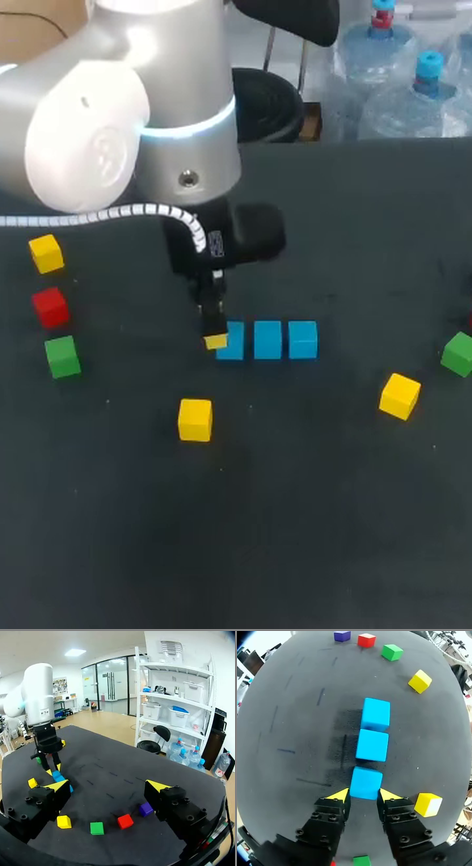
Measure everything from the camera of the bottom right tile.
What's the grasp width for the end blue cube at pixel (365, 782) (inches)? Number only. 1.2
